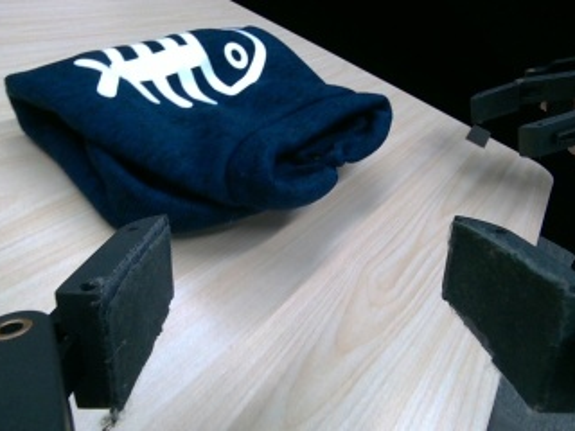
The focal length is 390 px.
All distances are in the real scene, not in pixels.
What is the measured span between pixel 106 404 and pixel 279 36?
494 mm

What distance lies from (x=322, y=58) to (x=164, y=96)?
0.291m

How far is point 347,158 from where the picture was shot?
231mm

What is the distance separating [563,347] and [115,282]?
0.075 metres

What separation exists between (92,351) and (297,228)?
6.85 inches

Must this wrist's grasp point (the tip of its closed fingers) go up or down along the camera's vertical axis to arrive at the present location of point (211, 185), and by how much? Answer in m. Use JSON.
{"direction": "up", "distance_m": 0.020}

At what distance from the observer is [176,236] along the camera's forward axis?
202 millimetres

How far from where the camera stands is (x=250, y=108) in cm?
24.6

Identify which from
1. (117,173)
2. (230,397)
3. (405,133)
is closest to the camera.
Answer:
(230,397)

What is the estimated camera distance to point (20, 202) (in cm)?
18.8

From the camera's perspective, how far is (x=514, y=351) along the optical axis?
0.074 meters

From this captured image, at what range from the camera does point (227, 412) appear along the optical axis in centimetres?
14.5

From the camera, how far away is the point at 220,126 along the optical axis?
7.85 inches

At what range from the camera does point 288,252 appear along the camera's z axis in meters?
0.216

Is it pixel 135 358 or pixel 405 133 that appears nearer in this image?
pixel 135 358

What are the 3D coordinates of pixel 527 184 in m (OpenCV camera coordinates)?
(0.225, -0.030, 0.371)

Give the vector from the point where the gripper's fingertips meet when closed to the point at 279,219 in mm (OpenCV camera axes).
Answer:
(-11, -4, 121)

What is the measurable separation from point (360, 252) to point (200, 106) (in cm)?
13.0

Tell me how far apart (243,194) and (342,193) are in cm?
11.7

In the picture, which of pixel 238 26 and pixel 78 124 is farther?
pixel 238 26

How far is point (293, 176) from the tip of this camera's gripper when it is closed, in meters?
0.081

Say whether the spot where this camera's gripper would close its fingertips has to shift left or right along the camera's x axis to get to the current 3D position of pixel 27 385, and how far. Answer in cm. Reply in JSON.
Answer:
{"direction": "left", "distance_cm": 3.9}

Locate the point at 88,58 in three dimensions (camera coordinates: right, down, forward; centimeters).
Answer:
(-11.2, -8.9, 21.4)

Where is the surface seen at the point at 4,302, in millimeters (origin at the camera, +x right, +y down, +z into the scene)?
(-113, 35, 150)

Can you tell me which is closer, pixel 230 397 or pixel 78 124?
pixel 230 397

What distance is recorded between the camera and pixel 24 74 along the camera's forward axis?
193 millimetres

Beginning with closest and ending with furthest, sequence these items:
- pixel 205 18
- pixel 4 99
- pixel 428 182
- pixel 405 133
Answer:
1. pixel 4 99
2. pixel 428 182
3. pixel 405 133
4. pixel 205 18
